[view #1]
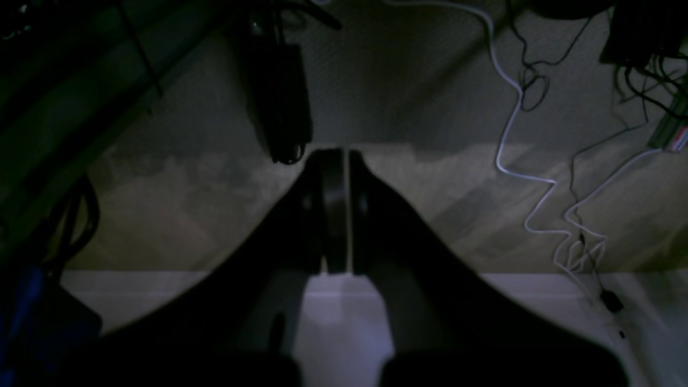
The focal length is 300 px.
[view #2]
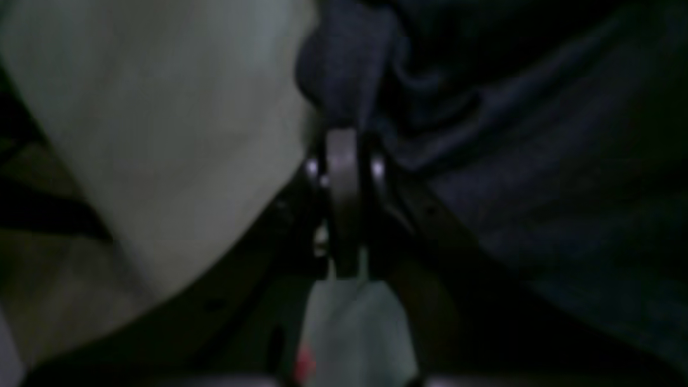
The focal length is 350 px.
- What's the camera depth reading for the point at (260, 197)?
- Around 17.2 centimeters.
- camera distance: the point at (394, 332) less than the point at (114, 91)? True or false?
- True.
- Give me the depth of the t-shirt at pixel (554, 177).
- Around 13.7 centimeters.
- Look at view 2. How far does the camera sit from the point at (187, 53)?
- Around 19.3 centimeters.
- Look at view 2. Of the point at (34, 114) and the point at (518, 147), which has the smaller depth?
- The point at (518, 147).
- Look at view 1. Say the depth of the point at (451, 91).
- Around 59.3 centimeters.
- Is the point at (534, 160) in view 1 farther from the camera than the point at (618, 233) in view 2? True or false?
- True.
